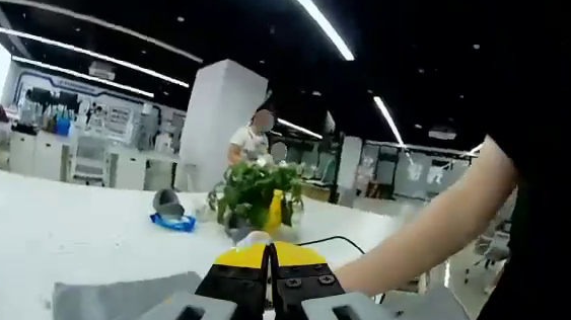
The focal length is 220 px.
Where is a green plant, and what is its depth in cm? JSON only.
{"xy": [245, 191], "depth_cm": 78.0}
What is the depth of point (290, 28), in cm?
266.0
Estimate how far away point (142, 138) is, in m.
3.025
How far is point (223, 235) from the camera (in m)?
0.742
